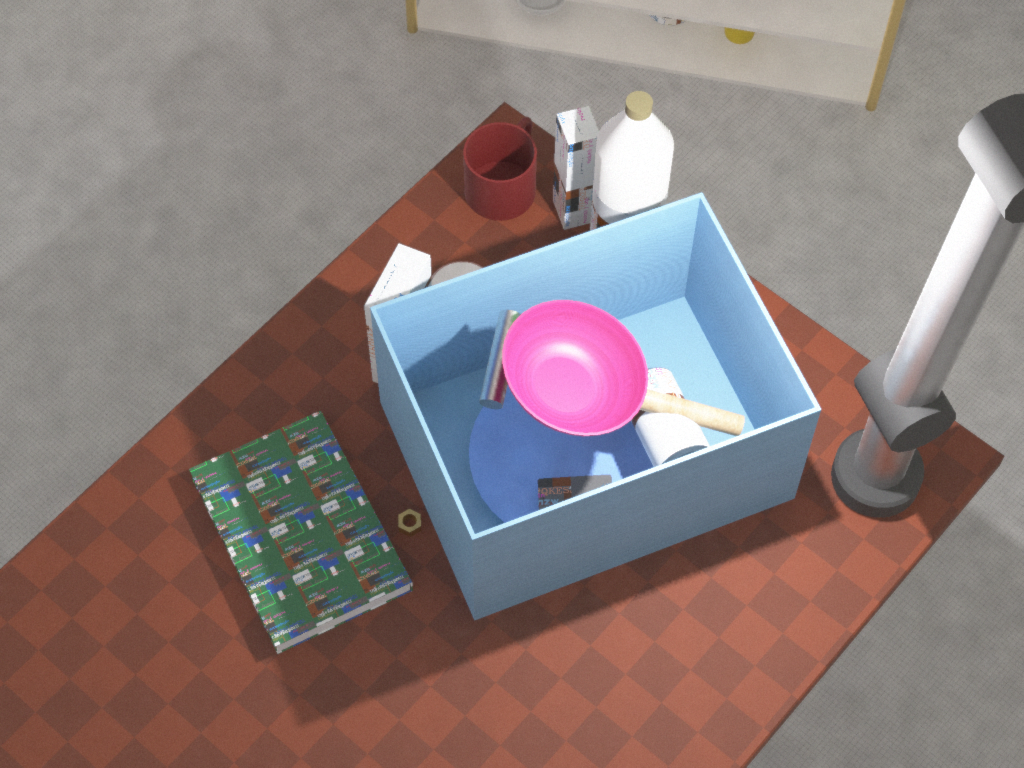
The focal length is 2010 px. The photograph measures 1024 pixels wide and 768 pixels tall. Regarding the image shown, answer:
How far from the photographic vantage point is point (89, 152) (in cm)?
354.2

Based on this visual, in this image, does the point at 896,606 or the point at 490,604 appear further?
the point at 896,606

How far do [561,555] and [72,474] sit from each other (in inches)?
50.82

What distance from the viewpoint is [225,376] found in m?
2.41

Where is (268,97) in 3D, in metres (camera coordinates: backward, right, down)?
(-3.602, -0.436, -0.513)

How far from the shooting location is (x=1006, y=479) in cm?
324.6

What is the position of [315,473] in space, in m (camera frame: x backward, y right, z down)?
(-2.319, -0.226, 0.103)

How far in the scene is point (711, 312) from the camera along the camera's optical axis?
2.38m

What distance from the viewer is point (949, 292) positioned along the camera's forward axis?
1948 mm

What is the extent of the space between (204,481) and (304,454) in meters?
0.12

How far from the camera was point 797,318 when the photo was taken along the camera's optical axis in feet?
8.04

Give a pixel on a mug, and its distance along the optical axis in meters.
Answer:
(500, 170), 2.548 meters

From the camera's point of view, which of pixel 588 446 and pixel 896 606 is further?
pixel 896 606

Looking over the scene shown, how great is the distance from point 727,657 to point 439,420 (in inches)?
17.30

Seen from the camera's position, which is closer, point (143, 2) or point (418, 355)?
point (418, 355)

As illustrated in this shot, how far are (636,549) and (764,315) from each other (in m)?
0.30

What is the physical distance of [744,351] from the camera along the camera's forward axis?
230.9 centimetres

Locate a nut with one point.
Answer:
[406,516]

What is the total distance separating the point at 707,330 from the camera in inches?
95.21
